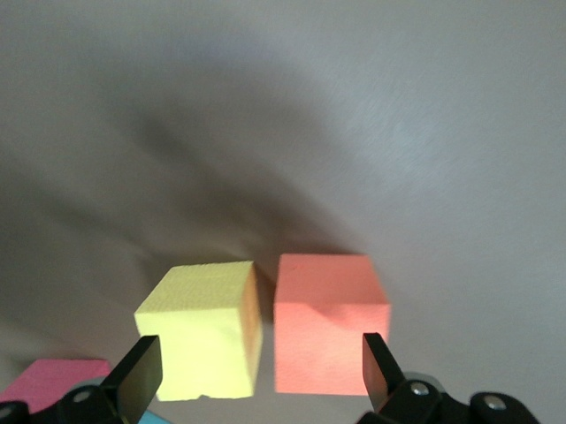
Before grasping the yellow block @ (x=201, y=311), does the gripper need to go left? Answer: yes
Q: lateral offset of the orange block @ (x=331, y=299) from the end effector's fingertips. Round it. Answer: right by 4 cm
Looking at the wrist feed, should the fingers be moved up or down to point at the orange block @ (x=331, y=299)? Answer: up
